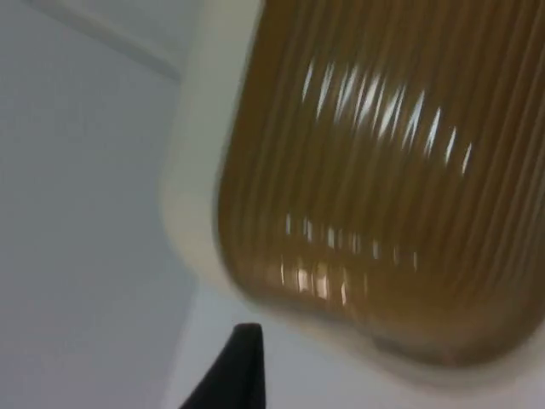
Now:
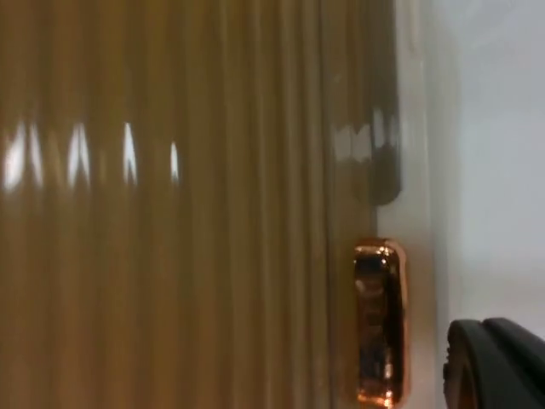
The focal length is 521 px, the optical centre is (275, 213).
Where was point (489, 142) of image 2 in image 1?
out of view
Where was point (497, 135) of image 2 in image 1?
out of view
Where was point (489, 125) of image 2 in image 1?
out of view
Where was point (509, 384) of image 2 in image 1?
on the gripper
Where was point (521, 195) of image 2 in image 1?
out of view
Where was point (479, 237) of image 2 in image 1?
out of view
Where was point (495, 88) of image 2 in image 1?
out of view
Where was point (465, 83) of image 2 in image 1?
out of view
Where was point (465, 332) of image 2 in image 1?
on the gripper
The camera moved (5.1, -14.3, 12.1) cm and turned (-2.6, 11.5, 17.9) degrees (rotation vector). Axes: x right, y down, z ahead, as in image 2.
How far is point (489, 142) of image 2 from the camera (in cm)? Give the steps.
In image 1: out of view, so can't triangulate
Depth ≈ 25.3 cm
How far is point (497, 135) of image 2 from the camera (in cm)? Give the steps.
In image 1: out of view, so can't triangulate
Depth ≈ 25.2 cm
